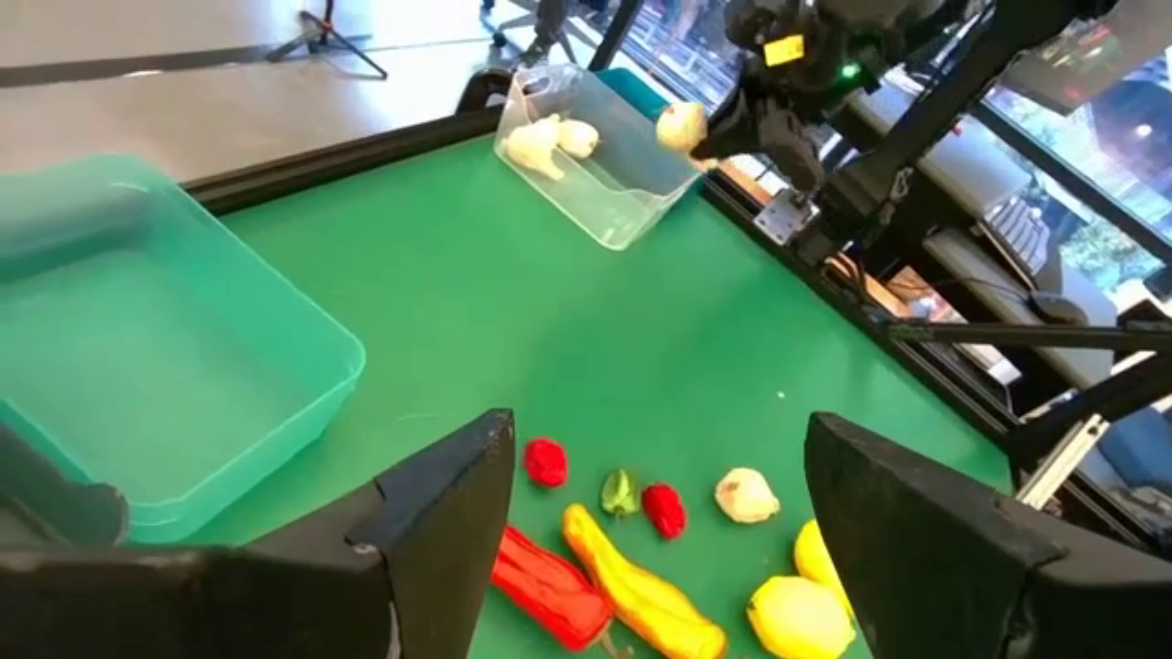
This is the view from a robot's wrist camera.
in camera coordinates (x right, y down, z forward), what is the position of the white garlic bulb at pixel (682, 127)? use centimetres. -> (7.6, -17.5, 49.5)
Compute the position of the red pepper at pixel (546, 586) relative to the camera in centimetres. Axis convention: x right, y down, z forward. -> (-2.4, 13.7, 32.3)
